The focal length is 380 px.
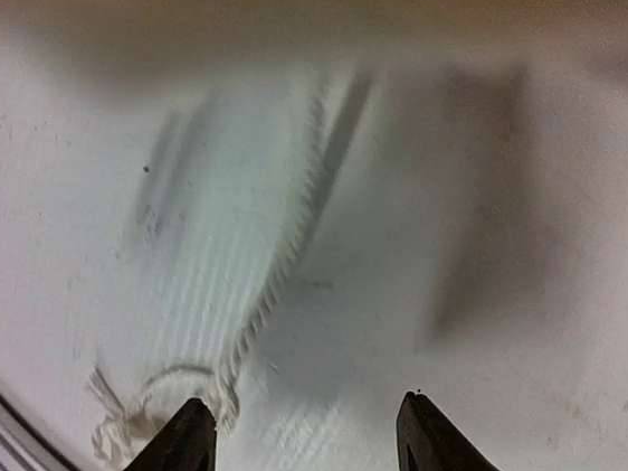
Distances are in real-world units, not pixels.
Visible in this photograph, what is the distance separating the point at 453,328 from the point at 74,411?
167mm

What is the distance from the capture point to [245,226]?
0.120 meters

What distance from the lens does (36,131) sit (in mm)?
142

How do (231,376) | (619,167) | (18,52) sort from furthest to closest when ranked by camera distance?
(18,52) > (231,376) > (619,167)

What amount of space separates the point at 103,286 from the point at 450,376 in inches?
5.08

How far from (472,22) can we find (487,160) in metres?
0.044

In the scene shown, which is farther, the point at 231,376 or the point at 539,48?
the point at 231,376

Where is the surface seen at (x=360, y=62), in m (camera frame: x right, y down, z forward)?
(0.014, -0.053, 0.109)

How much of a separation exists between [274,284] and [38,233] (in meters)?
0.115

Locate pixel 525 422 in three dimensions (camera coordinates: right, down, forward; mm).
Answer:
(69, 61, 102)

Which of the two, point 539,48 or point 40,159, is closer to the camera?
point 539,48

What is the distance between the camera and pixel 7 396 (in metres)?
0.158

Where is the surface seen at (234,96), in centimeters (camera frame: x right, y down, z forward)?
(-2.6, -4.5, 11.9)

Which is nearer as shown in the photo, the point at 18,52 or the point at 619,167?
the point at 619,167

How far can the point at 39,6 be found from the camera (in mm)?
142

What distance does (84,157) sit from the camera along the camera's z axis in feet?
0.441

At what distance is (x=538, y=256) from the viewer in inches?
3.96

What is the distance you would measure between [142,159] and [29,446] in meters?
0.170

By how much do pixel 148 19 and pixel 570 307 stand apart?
0.181m

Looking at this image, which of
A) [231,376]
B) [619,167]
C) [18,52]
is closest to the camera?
[619,167]

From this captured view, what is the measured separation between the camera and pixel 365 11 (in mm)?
108

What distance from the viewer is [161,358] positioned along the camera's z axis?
13.0 cm

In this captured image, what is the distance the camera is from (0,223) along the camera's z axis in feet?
0.493
